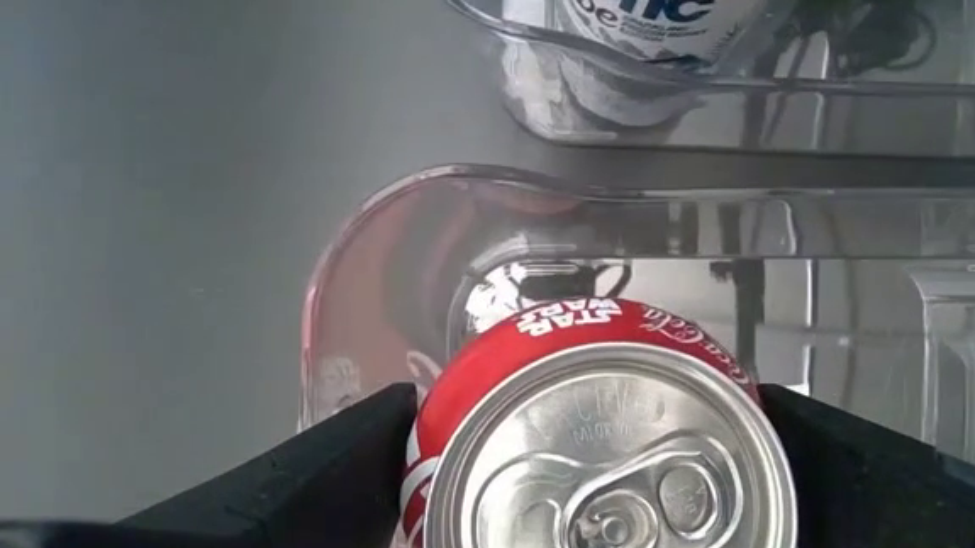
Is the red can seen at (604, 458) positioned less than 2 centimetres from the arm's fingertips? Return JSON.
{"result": false}
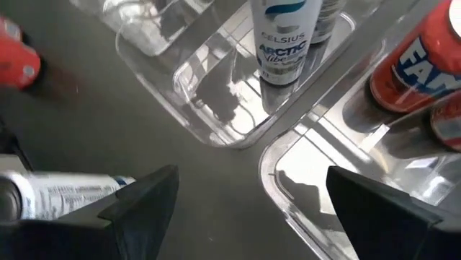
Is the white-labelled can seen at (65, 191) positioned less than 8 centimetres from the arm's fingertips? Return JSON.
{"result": false}
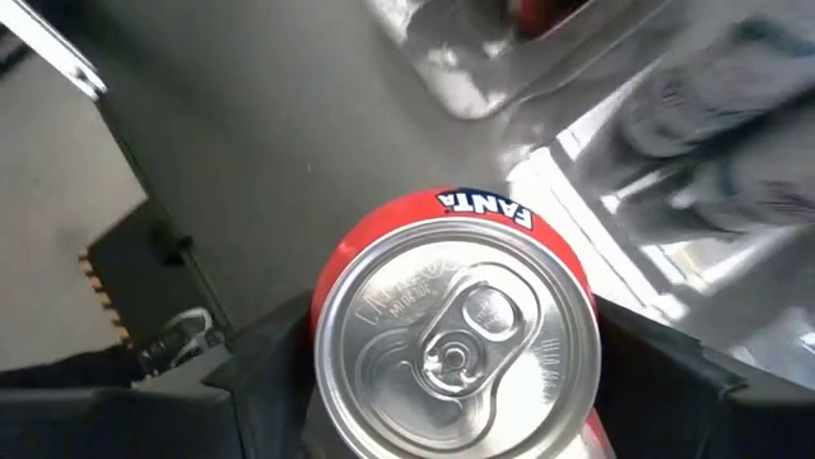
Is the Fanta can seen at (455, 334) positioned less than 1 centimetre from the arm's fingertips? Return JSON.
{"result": false}
